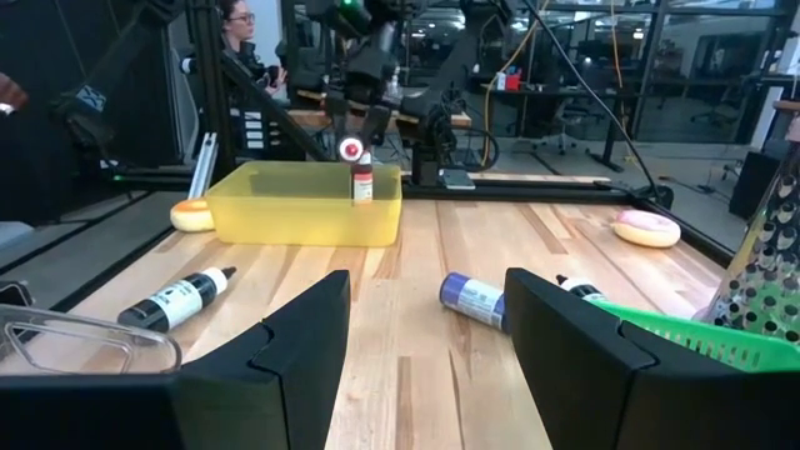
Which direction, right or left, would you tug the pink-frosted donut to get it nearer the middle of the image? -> Left
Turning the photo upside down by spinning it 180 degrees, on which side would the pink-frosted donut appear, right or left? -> Left
